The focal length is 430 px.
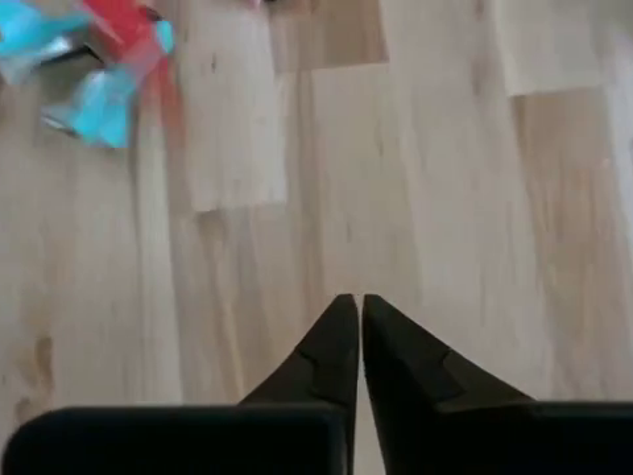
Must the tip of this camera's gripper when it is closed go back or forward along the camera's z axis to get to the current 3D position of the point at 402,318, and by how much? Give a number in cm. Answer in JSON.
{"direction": "back", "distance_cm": 1.9}

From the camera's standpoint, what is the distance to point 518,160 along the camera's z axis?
0.520 ft

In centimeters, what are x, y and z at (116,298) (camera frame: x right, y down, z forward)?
(-7.1, 2.2, 15.2)

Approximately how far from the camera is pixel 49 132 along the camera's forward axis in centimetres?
16.0

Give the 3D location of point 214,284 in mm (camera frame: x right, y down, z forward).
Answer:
(-36, 17, 153)

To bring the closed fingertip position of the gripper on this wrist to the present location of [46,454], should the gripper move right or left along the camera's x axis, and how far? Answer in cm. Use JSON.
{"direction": "left", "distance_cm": 3.6}

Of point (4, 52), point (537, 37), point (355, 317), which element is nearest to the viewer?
point (355, 317)

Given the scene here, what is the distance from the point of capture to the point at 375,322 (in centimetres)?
8.7

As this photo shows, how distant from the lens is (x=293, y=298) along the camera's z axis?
0.499 feet

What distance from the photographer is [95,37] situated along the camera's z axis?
150mm

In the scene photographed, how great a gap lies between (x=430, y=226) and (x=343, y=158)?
0.133ft

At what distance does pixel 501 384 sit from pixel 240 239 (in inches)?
4.31

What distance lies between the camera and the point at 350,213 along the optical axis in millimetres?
156

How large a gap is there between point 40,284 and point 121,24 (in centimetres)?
9.7

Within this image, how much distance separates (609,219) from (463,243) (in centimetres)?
5.6

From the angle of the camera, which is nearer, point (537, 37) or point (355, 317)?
point (355, 317)

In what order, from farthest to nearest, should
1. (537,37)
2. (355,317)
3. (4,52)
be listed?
(537,37), (4,52), (355,317)

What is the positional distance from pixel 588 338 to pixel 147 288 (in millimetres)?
159

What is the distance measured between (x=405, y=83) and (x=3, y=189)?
154 millimetres

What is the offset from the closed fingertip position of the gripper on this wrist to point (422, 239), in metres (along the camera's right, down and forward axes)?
(0.026, -0.018, 0.046)

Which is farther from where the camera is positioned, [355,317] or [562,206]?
[562,206]

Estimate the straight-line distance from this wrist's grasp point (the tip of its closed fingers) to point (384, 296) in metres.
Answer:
0.045

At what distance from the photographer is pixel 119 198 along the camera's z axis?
0.515 feet

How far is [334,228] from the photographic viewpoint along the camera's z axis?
155 mm

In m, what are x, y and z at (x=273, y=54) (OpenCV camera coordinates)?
(-0.016, -0.070, 0.164)

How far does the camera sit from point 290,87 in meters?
0.162
